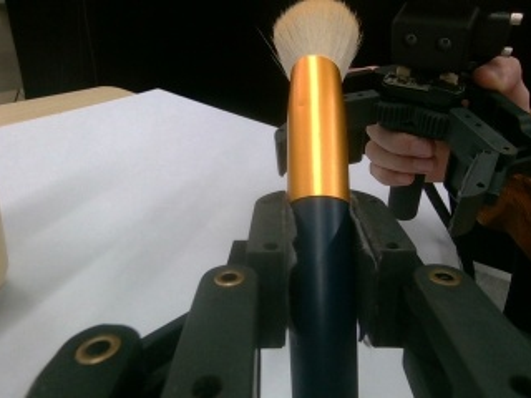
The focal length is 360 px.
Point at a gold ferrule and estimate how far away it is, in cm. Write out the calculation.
Pixel: (317, 140)
Edges: (287, 127), (345, 127)
Span in the image = 345 - 287 = 58 px
Real span ≈ 1.5 cm
Depth = focal length × real span / span in the image = 360 × 1.5 / 58 = 9.3 cm
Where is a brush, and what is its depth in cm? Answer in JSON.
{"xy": [317, 27], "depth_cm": 9.9}
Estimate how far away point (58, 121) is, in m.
0.425
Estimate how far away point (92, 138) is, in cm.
40.9
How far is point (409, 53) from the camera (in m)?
0.212
